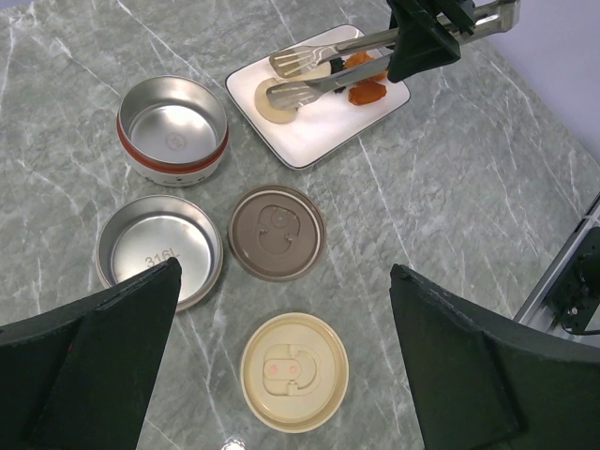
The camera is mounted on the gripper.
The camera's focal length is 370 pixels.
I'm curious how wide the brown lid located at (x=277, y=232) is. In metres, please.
About 0.114 metres, judging by the image.
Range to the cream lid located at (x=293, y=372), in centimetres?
Somewhere near 39.0 centimetres.
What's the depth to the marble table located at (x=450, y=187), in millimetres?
Somewhere near 549 millimetres.
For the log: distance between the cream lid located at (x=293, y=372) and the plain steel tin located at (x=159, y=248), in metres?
0.193 metres
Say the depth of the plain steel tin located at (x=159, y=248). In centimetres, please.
Somewhere near 38.5 centimetres.
